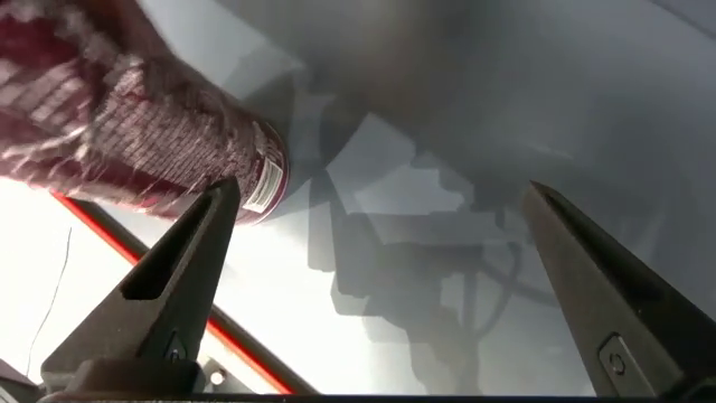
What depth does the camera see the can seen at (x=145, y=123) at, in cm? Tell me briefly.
9.9 centimetres.
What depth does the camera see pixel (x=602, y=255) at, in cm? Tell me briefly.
8.8 centimetres.
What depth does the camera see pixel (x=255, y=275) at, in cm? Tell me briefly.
20.9 centimetres.
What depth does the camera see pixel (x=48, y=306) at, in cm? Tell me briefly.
21.9 centimetres.
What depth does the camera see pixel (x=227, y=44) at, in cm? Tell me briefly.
22.9 centimetres.
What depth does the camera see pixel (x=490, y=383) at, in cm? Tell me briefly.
19.4 centimetres.
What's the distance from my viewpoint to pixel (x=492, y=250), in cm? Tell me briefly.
About 20.5 centimetres from the camera.
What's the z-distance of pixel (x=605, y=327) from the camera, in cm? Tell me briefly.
I'd estimate 8.2 centimetres.
